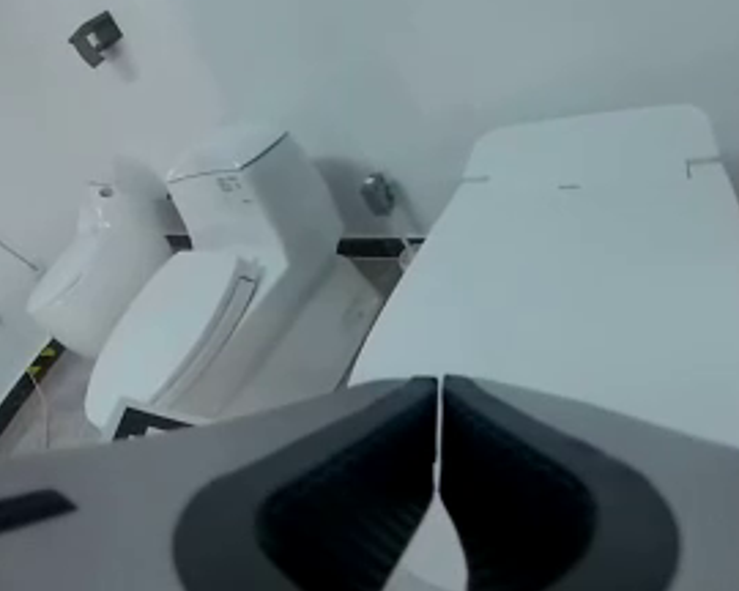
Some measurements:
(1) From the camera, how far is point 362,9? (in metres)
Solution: approximately 0.719 m
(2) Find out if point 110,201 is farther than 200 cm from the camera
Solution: no
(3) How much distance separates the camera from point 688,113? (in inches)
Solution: approximately 19.1 in
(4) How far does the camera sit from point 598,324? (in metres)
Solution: approximately 0.412 m
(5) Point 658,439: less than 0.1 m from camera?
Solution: yes
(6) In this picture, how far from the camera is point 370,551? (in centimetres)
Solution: approximately 9.6 cm
